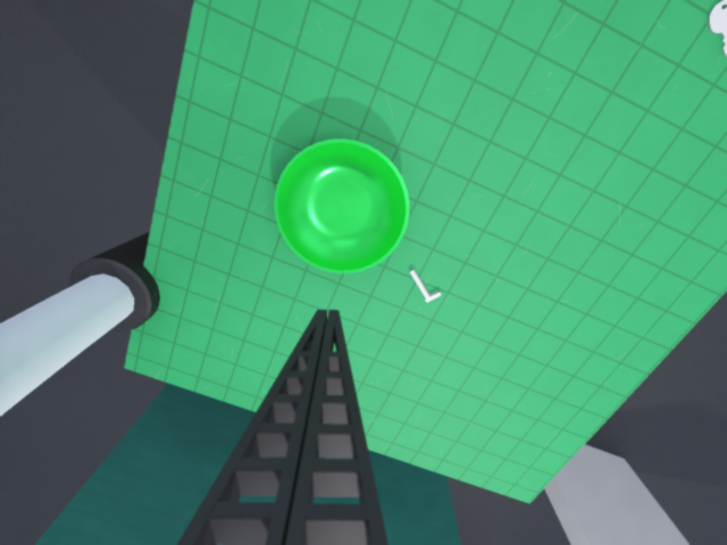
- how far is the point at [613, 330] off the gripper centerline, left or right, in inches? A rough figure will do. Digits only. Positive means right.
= +12
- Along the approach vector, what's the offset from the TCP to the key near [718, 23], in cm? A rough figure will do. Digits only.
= 22
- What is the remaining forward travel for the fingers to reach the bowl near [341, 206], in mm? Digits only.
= 223
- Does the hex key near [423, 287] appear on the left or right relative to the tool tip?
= right
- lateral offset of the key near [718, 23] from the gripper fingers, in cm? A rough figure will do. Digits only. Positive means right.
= +31
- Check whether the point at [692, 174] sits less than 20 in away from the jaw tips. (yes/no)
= yes
